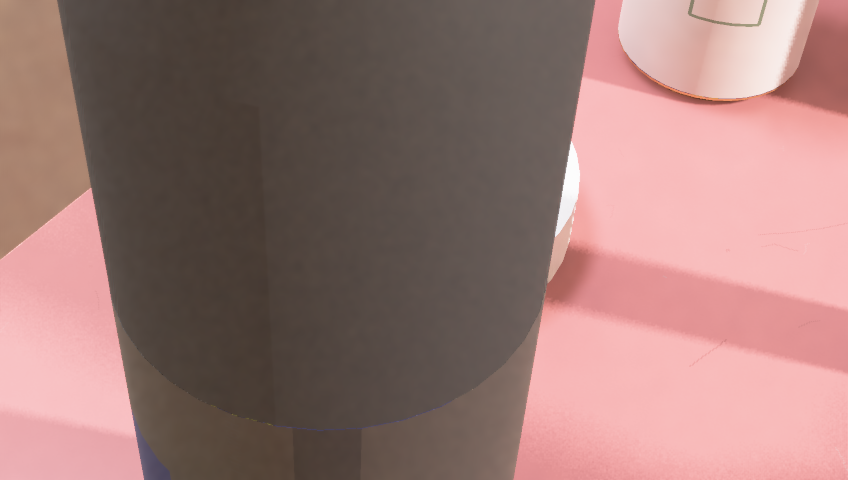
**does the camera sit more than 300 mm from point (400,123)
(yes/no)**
no

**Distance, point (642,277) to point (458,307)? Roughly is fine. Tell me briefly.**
Straight line: 259 mm.

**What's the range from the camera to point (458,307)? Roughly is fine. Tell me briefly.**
239 mm from the camera.

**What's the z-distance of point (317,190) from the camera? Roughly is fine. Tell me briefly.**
Approximately 208 mm.

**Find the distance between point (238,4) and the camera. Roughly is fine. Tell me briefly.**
Point (238,4) sits about 192 mm away.

